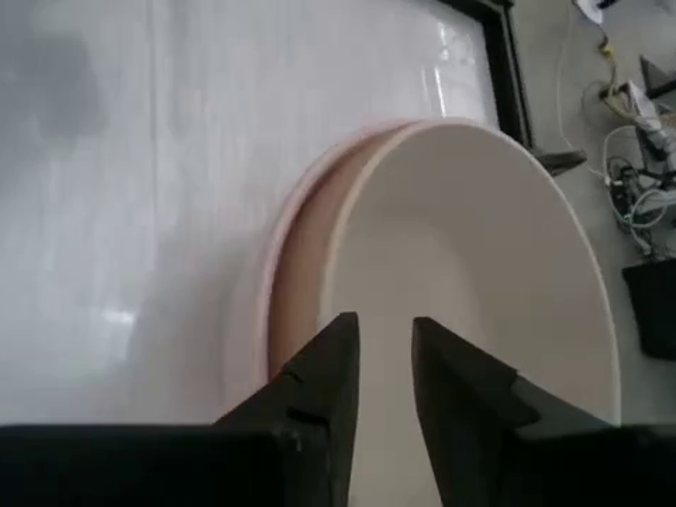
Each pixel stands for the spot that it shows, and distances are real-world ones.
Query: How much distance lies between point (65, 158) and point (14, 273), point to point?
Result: 51 millimetres
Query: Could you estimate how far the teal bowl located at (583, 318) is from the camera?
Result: No teal bowl in this image
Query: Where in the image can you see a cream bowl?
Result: (480, 255)
